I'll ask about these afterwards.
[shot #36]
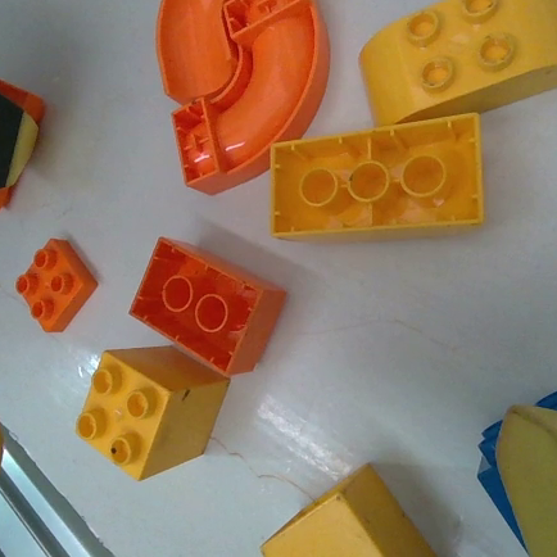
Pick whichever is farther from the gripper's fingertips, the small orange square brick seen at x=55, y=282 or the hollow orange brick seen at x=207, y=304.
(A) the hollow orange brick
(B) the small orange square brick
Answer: B
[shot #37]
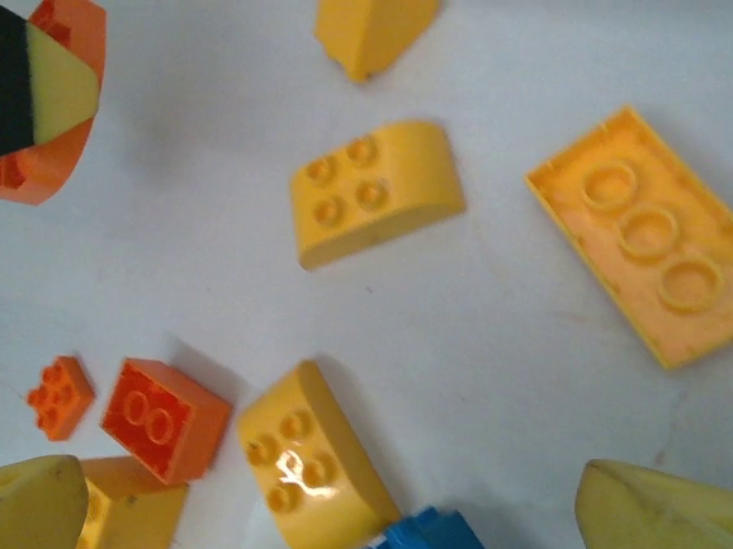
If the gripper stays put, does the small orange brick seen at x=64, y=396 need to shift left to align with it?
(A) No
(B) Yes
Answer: A
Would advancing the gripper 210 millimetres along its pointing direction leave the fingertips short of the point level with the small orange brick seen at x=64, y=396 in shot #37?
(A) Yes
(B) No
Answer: B
